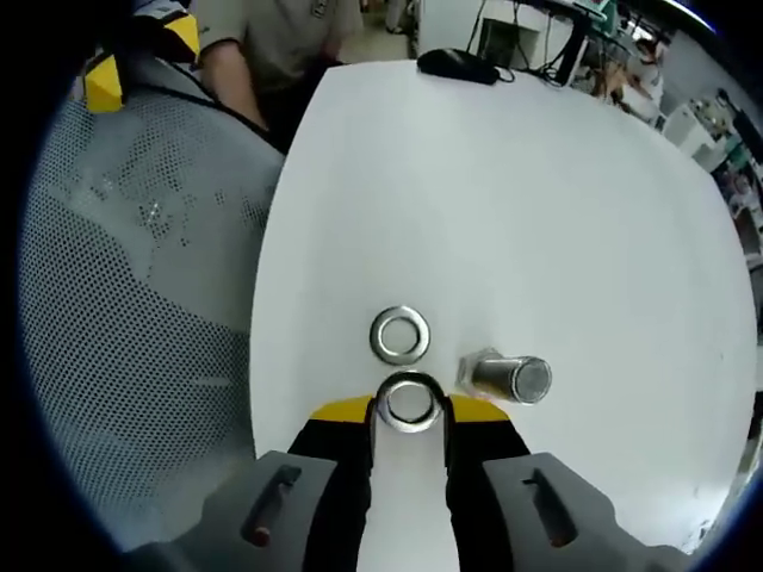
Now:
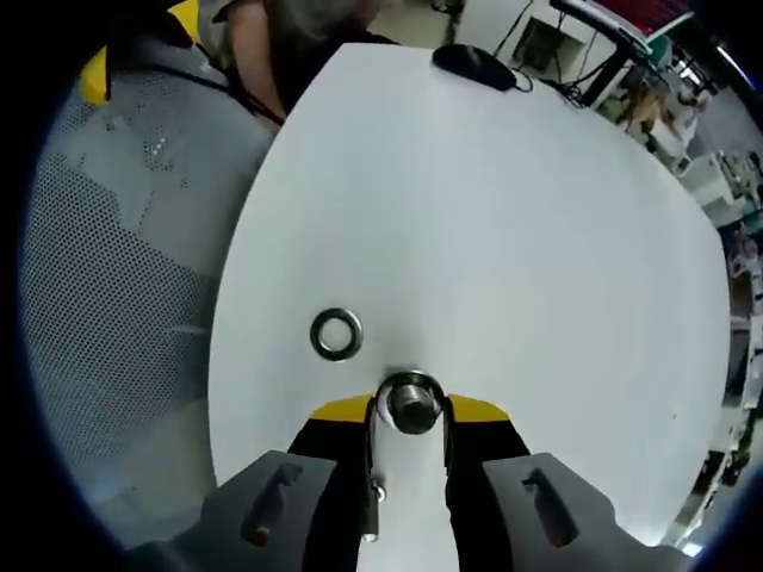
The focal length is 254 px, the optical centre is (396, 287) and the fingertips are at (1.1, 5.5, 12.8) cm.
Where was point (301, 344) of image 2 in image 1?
[338, 352]
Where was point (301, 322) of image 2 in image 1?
[333, 330]
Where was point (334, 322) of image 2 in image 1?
[387, 325]
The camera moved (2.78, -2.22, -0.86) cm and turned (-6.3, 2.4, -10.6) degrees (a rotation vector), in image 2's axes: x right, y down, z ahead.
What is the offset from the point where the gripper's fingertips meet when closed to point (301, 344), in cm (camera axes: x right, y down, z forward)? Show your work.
Same point in image 1: (338, 352)
Lens distortion: too large to triangulate
Estimated depth ≈ 16.4 cm
Right of the camera ≈ -6.7 cm
Down from the camera ≈ 4.0 cm
From the fingertips = (right, down, depth) - fingertips = (-6.7, 4.0, 16.4) - (1.1, 5.5, 12.8) = (-7.8, -1.5, 3.6) cm
Between the fingers? no
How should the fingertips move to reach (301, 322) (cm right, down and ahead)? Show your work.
Same point in image 1: (333, 330)
Lens distortion: too large to triangulate
Estimated depth ≈ 16.7 cm
Right of the camera ≈ -6.7 cm
Down from the camera ≈ 2.5 cm
From the fingertips = (right, down, depth) - fingertips = (-6.7, 2.5, 16.7) - (1.1, 5.5, 12.8) = (-7.8, -3.0, 3.9) cm
Between the fingers? no
